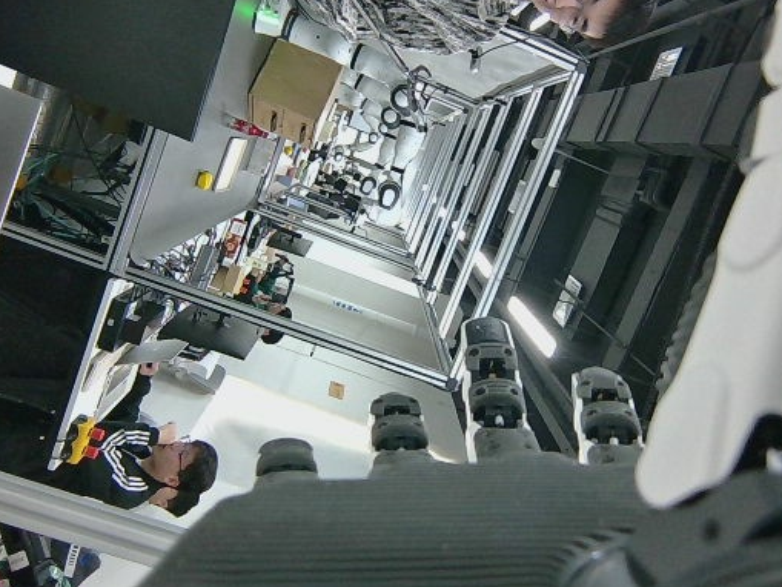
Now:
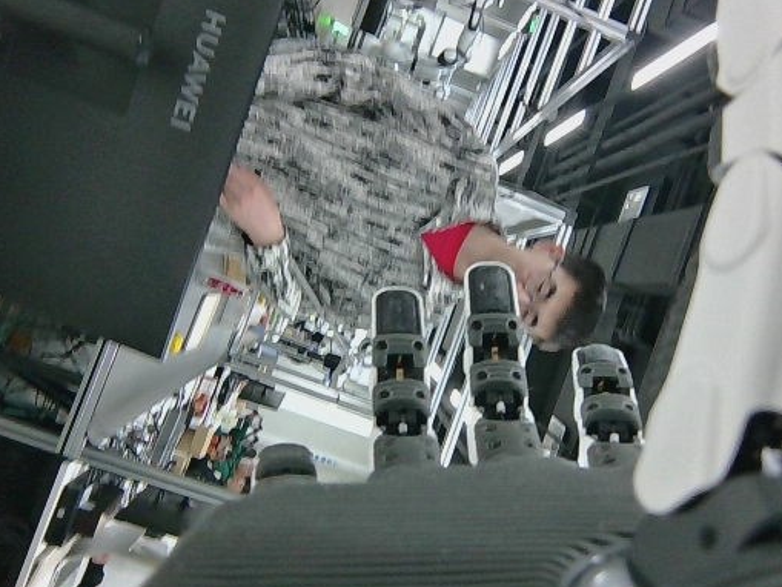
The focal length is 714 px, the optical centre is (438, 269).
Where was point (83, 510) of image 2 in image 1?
[130, 321]
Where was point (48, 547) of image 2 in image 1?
[101, 352]
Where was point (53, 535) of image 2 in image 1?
[104, 341]
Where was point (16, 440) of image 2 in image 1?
[66, 256]
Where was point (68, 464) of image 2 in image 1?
[114, 281]
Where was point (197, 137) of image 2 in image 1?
out of view
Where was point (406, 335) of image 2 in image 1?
moved
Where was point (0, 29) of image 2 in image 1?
out of view
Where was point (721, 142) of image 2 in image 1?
moved
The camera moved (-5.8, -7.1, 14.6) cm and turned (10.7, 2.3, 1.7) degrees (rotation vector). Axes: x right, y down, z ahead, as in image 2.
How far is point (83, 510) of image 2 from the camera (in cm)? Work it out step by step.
Match in image 1: (130, 321)
Lens distortion: small
With the camera's turn undone = (130, 321) rotated by (-10.7, -2.3, -1.7) degrees = (88, 471)
Parallax in y = 471 − 510 = -39 px
Pixels from centre = 471 − 269 = 202 px
Depth = (focal length × move down − pixels from centre × move ahead) / parallax = (714 × (-7.1) − 202 × 14.6) / (-39) = (-5069.4 − 2949.2) / (-39) = -8018.6 / (-39) = 205.6 cm
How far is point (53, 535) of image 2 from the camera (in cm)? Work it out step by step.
Match in image 1: (104, 341)
Lens distortion: small
With the camera's turn undone = (104, 341) rotated by (-10.7, -2.3, -1.7) degrees = (59, 494)
Parallax in y = 494 − 535 = -41 px
Pixels from centre = 494 − 269 = 225 px
Depth = (focal length × move down − pixels from centre × move ahead) / parallax = (714 × (-7.1) − 225 × 14.6) / (-41) = (-5069.4 − 3285) / (-41) = -8354.4 / (-41) = 203.8 cm
